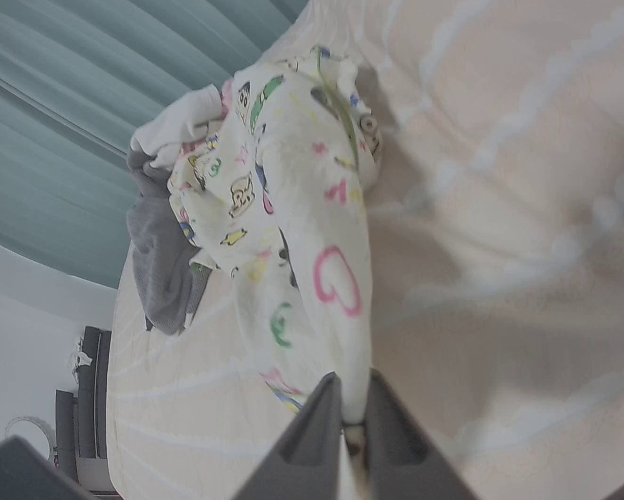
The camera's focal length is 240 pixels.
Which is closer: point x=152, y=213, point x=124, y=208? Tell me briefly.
Point x=152, y=213 is in front.
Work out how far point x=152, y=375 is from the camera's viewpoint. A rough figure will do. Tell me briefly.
The camera is 41 cm from point x=152, y=375.
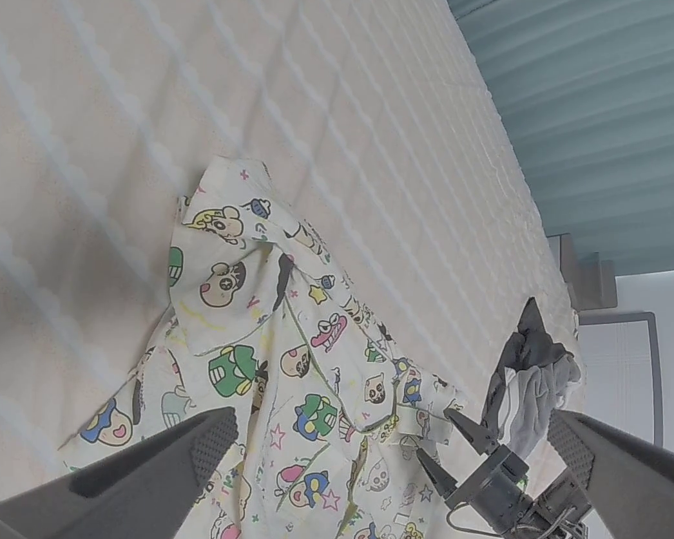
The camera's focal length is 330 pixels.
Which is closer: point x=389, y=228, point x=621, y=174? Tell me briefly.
Point x=389, y=228 is in front.
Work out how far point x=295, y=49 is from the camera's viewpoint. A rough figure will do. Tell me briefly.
The camera is 40 cm from point x=295, y=49.
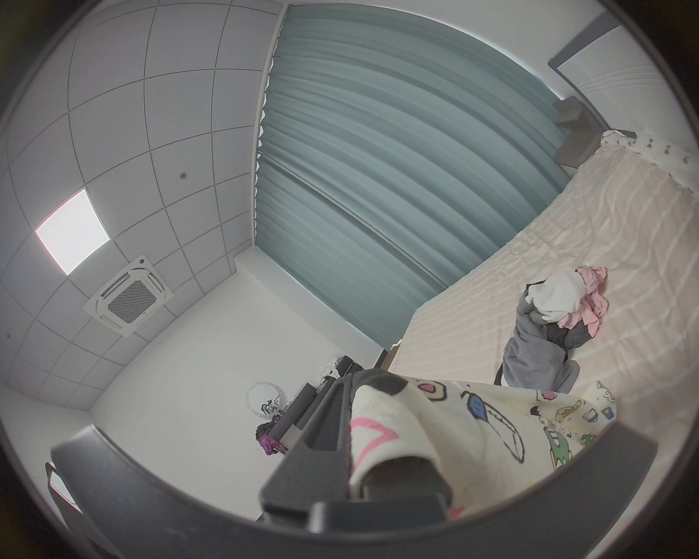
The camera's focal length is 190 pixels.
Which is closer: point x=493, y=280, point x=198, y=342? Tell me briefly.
Point x=493, y=280 is in front.
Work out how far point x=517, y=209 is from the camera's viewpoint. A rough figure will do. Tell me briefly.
The camera is 100 cm from point x=517, y=209.
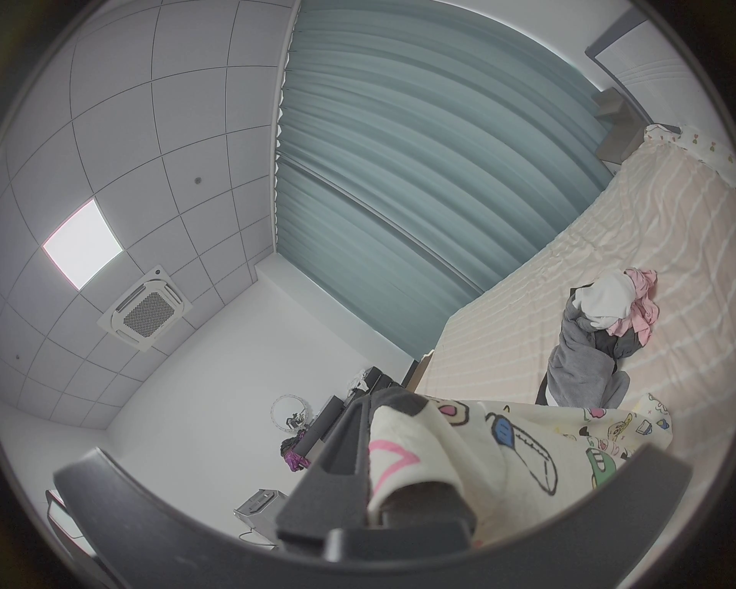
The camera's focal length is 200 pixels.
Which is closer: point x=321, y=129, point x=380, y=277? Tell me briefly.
Point x=321, y=129 is in front.
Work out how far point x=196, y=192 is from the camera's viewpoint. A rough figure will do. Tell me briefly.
The camera is 138 cm from point x=196, y=192.
